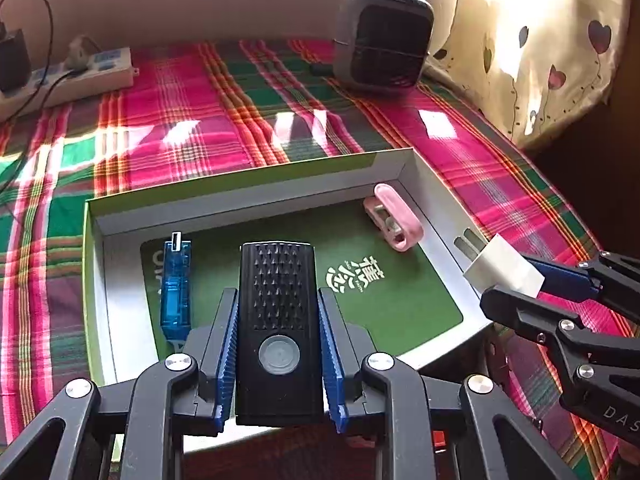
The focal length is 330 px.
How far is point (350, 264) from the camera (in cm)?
21.2
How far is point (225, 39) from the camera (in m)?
0.46
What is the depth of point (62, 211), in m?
0.21
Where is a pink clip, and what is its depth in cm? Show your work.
Pixel: (391, 214)
Edges: (374, 190), (413, 245)
Size in the image = √((413 - 374)² + (245 - 190)²) = 67 px
True size ≈ 4.6 cm
Distance = focal length · true size / size in the image = 330 · 4.6 / 67 = 22.7 cm
